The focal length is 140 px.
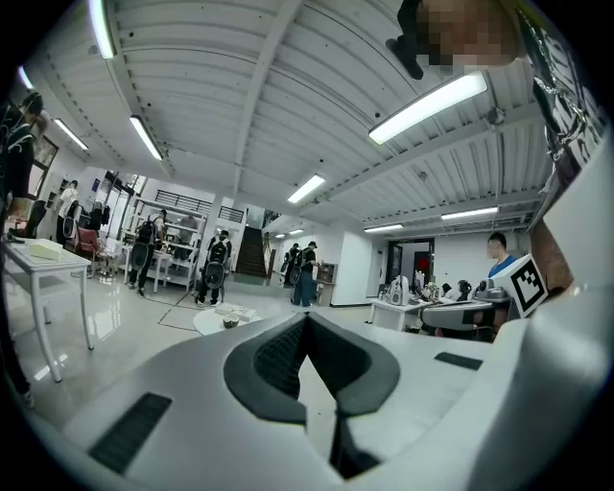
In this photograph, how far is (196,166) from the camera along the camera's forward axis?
8.994 feet

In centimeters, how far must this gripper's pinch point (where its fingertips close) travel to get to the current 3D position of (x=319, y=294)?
438.4

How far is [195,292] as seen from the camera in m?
2.69

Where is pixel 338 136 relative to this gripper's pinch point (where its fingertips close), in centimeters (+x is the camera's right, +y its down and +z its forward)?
(45.3, -154.9, 160.5)

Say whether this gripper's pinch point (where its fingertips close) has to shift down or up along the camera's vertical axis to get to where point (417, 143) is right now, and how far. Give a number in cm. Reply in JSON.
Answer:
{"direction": "up", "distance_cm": 141.6}

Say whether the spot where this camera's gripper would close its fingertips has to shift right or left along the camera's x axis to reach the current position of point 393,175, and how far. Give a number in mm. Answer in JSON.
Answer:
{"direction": "right", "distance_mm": 1576}

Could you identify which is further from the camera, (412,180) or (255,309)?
(255,309)

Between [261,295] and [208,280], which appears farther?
[261,295]

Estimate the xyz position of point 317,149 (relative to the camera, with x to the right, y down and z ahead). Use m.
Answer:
(0.189, -1.495, 2.034)

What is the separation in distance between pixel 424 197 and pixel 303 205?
126.19 inches

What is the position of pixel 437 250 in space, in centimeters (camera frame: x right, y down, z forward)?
(444.1, 23.9, 382.0)

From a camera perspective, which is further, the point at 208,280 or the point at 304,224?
the point at 304,224

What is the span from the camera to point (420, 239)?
4.44 m

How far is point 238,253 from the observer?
5.78 m

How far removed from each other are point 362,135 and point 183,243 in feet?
14.32

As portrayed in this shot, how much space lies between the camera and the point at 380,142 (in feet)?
4.13

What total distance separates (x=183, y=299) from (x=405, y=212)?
5579 mm

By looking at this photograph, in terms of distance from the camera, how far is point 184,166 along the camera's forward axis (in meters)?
2.72

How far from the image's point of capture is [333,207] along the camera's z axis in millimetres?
4056

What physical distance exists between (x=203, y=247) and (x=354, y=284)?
4592 millimetres

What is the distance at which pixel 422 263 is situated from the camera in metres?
5.16

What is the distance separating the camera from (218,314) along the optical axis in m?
0.91

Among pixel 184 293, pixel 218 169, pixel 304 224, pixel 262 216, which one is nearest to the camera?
pixel 184 293

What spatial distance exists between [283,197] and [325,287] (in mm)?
2930

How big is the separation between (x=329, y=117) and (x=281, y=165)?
137.9 centimetres

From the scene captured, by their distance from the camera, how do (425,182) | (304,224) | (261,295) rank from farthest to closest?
(304,224)
(261,295)
(425,182)

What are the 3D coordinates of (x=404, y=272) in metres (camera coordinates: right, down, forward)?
(4.411, 1.301, 5.614)
